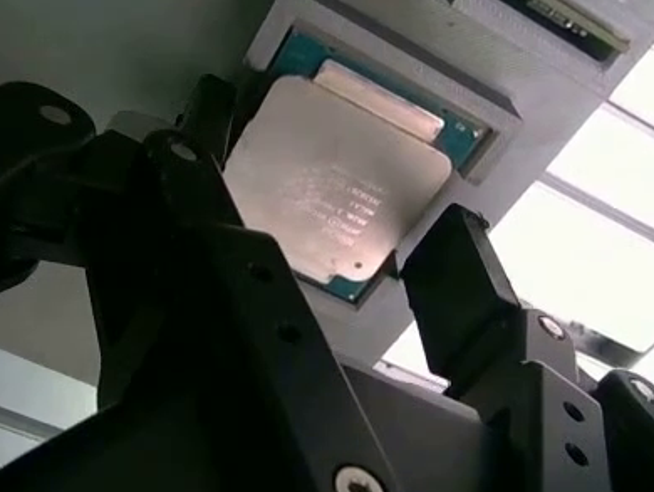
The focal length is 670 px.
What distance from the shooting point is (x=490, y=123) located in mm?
139

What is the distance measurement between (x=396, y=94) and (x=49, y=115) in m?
0.068

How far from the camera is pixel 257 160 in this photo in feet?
0.456

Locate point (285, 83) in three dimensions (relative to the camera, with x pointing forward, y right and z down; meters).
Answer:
(0.130, -0.008, -0.032)

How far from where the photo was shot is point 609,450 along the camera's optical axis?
10.6cm

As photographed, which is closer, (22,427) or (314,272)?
(314,272)

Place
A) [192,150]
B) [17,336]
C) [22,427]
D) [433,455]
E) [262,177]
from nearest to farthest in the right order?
[433,455]
[192,150]
[262,177]
[17,336]
[22,427]

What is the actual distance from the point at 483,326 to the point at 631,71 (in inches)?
2.93

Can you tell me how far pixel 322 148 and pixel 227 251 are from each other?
59mm

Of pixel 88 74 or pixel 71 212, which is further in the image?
pixel 88 74

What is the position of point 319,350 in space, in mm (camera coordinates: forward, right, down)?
(78, -1, 12)

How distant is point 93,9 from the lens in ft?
0.443

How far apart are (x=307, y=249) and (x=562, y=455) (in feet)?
0.260

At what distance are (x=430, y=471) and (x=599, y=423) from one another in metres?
0.033

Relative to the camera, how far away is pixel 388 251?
15.4cm

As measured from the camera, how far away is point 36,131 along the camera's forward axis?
93 mm

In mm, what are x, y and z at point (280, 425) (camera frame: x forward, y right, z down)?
(65, -5, 17)

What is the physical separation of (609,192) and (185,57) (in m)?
0.110

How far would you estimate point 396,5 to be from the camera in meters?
0.136

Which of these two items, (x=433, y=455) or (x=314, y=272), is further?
(x=314, y=272)

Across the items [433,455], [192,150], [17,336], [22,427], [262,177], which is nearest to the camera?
[433,455]

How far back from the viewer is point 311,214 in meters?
0.147

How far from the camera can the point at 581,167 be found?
166mm
